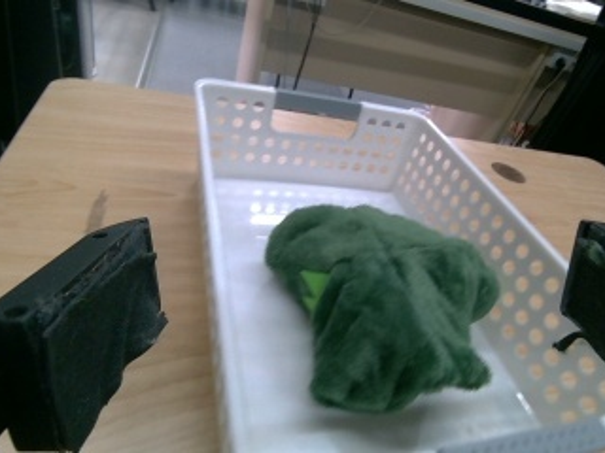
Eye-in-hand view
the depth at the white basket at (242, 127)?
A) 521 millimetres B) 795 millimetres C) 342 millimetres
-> C
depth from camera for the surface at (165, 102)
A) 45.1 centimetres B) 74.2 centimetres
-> A
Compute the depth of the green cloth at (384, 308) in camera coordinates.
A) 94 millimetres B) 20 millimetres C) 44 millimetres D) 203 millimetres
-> D
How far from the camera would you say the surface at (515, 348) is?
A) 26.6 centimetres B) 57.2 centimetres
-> A
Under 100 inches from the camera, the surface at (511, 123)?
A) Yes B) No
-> A
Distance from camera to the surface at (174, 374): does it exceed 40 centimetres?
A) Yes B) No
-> B
